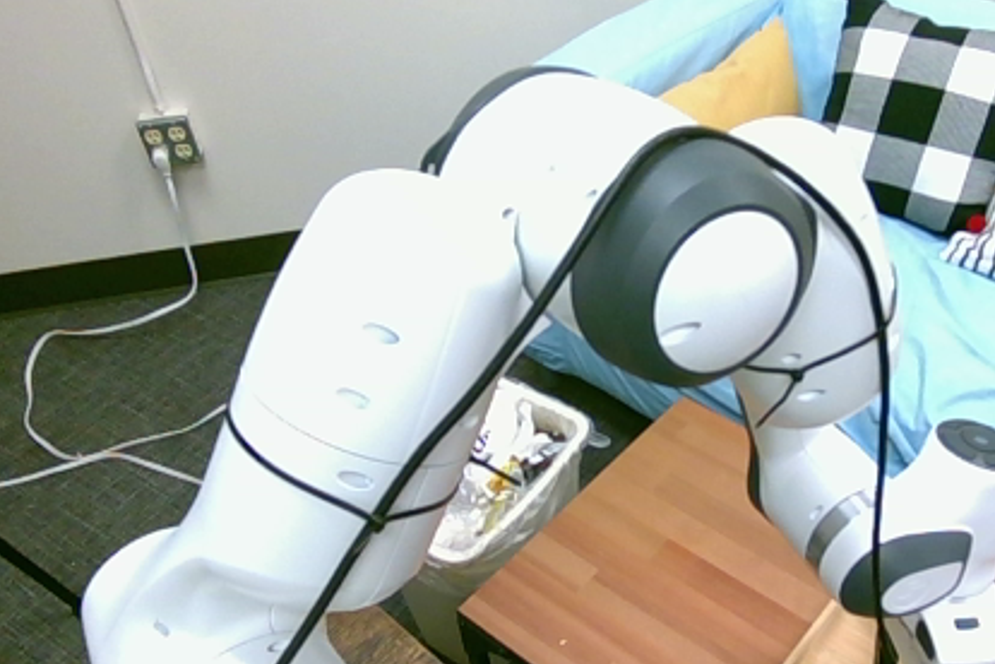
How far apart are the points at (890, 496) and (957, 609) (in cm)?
13.6
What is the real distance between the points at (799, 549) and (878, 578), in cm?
8.0
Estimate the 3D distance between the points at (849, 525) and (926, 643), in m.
0.148
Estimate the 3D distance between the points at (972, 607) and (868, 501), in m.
0.150
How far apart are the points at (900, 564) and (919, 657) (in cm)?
19.3
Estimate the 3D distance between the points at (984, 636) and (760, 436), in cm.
24.5
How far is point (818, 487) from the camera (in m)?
0.735
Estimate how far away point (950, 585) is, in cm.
71.3
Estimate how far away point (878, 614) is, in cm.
71.1
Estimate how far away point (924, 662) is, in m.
0.823
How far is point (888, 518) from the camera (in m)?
0.693
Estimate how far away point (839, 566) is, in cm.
70.5
